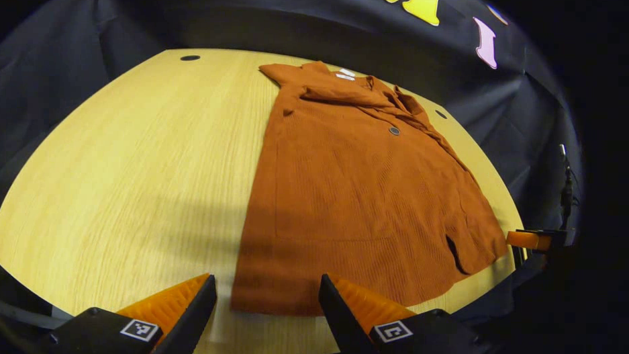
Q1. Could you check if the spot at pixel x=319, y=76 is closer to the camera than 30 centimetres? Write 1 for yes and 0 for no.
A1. 0

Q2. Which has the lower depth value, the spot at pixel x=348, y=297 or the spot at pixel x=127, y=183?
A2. spot at pixel x=348, y=297

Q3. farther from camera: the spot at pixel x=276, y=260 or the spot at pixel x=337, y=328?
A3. spot at pixel x=276, y=260

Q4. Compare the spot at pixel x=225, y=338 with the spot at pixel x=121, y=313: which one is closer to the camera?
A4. spot at pixel x=121, y=313

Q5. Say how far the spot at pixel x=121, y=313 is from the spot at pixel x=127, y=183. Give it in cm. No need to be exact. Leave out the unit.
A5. 15

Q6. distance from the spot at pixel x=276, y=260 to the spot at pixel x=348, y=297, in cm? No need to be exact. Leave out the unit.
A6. 7

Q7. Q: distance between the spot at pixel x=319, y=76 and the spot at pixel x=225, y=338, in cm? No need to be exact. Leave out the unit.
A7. 50

